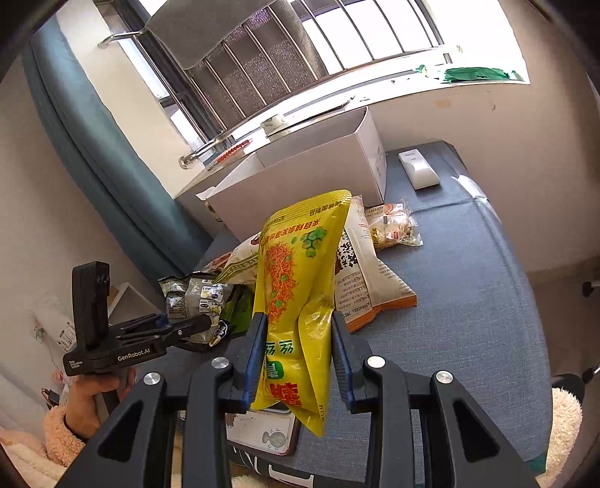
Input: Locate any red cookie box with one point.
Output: I can't find the red cookie box in this picture.
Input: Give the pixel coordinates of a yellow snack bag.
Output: x=296, y=270
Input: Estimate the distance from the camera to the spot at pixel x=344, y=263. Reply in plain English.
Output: I'd estimate 0.217 m.
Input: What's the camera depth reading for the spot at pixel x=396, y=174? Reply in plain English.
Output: The spot at pixel x=396, y=174 sits about 0.375 m away.
